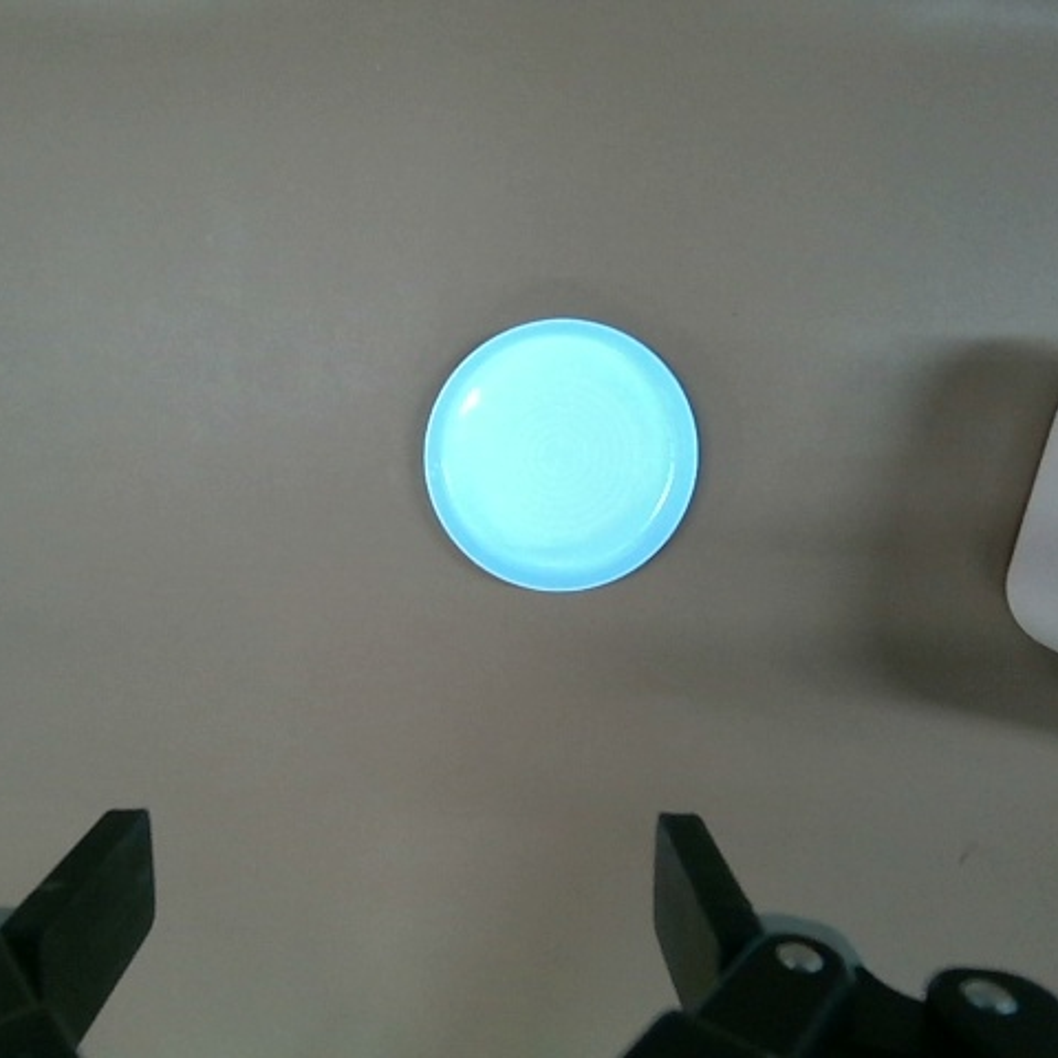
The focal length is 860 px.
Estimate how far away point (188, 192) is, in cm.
60.2
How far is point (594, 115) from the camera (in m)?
0.572
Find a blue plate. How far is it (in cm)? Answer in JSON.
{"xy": [565, 435], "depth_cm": 59.5}
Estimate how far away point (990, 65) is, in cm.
54.7
